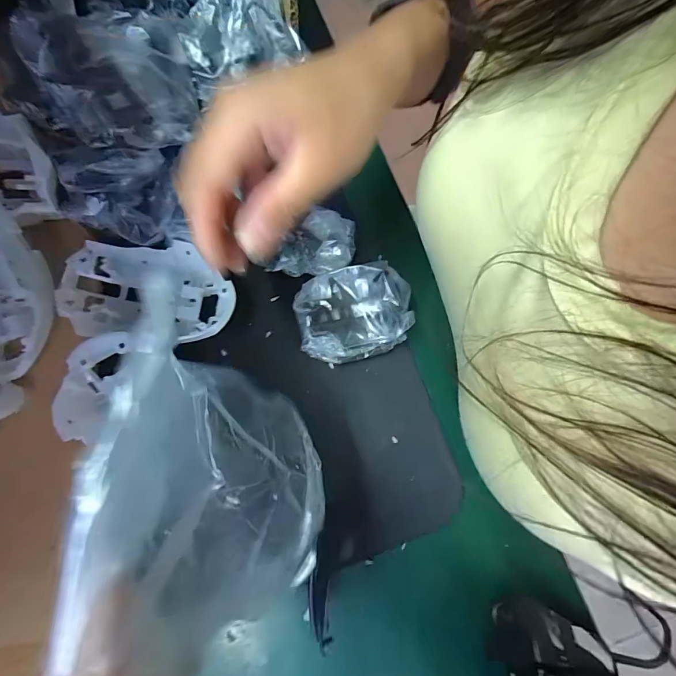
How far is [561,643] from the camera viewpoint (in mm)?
196

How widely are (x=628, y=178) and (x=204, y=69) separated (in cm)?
27.0

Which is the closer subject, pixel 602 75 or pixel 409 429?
pixel 602 75

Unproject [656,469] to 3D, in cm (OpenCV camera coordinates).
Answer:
(10.8, 4.4, 13.1)

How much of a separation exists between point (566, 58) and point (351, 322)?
0.569 feet

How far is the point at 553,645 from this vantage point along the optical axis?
194mm

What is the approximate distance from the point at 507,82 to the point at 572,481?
0.546 ft

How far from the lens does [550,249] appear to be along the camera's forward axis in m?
0.14

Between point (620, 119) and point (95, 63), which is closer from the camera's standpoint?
point (620, 119)

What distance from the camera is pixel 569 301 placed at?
144 mm

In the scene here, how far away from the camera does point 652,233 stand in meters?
0.13

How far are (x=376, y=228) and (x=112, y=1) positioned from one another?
233mm

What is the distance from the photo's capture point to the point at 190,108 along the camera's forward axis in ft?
0.90

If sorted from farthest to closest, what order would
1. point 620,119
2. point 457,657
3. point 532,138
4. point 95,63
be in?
point 95,63 → point 457,657 → point 532,138 → point 620,119

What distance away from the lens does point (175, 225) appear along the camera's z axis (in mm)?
258

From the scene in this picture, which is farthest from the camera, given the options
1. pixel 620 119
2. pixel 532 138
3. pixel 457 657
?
pixel 457 657

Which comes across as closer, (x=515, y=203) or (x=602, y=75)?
(x=602, y=75)

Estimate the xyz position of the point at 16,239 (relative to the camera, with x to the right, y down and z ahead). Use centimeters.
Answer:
(-20.6, -6.3, 25.1)

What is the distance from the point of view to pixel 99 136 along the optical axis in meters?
0.23

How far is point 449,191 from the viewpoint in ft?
0.68

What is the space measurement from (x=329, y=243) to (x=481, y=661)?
266 mm

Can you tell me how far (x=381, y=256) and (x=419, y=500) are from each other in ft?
0.60

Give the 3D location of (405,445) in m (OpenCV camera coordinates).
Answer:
(0.046, 0.074, 0.266)
